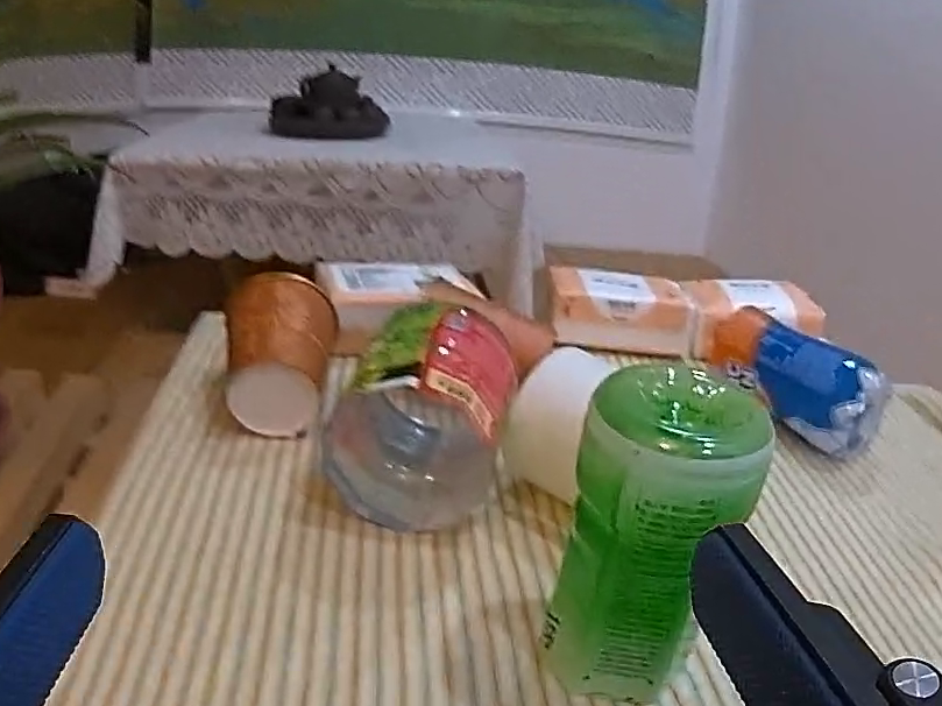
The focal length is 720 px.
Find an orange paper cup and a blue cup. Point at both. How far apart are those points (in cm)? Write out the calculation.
Orange paper cup: pixel (277, 355), depth ≈ 38.9 cm
Blue cup: pixel (814, 385), depth ≈ 40.4 cm
Difference in the image plane ≈ 33.5 cm
Depth difference = 40.4 − 38.9 = 1.5 cm
Distance = √(difference in the image plane² + depth difference²) = √(33.5² + 1.5²) = 33.5 cm
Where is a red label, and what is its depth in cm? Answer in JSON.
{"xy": [471, 362], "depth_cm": 33.9}
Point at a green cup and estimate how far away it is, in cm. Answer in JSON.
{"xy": [641, 529], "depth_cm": 21.1}
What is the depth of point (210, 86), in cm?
177.2
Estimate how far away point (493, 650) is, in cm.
26.6
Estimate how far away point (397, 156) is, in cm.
122.3
